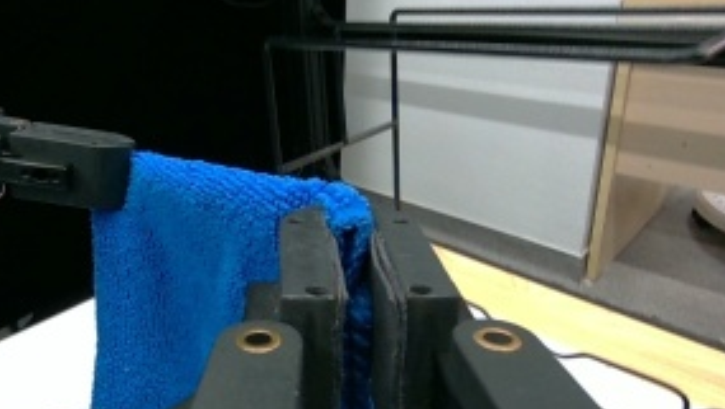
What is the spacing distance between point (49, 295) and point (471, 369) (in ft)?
5.363

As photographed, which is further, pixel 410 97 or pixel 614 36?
pixel 410 97

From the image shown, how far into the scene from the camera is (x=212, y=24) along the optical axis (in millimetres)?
1468

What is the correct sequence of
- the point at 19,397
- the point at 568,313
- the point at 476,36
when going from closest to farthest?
the point at 19,397 < the point at 568,313 < the point at 476,36

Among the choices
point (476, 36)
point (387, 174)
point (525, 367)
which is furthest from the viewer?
point (387, 174)

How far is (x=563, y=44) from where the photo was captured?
110.2 cm

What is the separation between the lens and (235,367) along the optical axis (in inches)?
2.48

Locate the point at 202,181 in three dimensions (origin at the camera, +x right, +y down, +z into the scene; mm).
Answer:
(-43, -6, 145)

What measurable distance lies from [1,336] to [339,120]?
1.127m

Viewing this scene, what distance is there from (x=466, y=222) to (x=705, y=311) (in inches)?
25.15

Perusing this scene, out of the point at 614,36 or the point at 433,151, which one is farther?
the point at 433,151

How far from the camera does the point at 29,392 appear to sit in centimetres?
41.2

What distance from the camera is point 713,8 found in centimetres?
118.0

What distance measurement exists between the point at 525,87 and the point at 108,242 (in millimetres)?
1440

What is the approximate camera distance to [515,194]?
64.14 inches

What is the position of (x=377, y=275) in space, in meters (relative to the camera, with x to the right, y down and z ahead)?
(0.002, 0.011, 0.088)

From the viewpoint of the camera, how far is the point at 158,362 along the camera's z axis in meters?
0.174

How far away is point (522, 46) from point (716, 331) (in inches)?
33.04

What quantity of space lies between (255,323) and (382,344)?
0.022m

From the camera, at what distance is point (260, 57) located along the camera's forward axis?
1.609 metres

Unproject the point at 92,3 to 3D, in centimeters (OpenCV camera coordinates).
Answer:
(-61.9, -46.4, 121.0)

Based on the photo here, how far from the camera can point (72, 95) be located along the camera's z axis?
1.242m

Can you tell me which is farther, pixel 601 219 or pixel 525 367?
pixel 601 219
